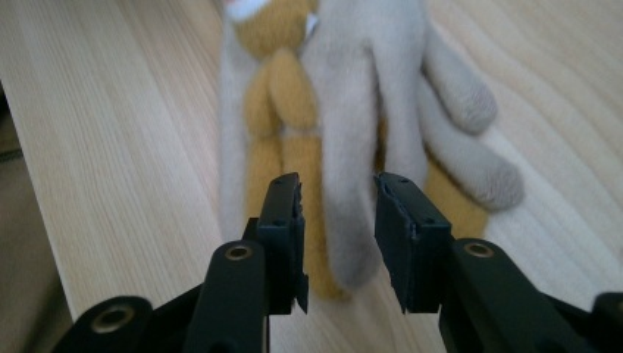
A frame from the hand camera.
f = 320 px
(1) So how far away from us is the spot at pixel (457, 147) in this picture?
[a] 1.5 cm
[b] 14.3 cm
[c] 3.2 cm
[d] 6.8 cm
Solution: [b] 14.3 cm
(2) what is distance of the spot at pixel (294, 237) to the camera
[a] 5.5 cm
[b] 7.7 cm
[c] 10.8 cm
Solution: [b] 7.7 cm
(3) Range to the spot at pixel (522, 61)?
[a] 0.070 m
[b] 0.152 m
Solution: [b] 0.152 m
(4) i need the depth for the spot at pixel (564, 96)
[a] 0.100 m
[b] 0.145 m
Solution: [b] 0.145 m
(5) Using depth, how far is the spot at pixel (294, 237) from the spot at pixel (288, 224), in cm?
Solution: 0.5 cm
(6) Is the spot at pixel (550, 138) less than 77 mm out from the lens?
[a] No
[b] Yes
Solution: [a] No
